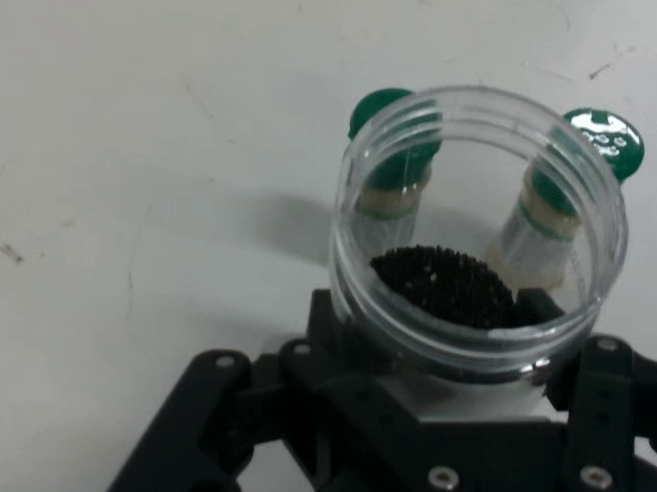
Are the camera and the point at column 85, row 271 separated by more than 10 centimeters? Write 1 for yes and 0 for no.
1
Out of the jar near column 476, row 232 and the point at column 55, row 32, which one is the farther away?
The point at column 55, row 32
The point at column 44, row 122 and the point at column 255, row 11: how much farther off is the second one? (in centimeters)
6.4 centimeters
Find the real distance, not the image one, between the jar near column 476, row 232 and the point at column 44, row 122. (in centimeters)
25.2 centimeters
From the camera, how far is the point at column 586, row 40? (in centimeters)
43.8 centimeters
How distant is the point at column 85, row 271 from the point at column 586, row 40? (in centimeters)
35.3 centimeters
